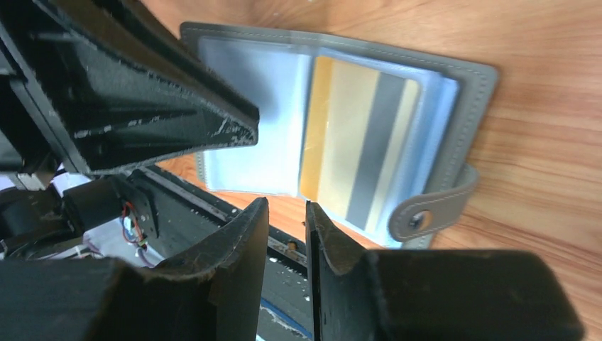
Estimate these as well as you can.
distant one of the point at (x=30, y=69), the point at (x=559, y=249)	The point at (x=559, y=249).
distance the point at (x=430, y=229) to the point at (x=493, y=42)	8 cm.
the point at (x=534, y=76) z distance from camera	11 cm.
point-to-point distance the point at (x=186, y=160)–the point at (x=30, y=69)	20 cm.
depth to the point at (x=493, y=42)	12 cm.
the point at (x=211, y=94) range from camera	14 cm.
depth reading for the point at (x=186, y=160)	30 cm.
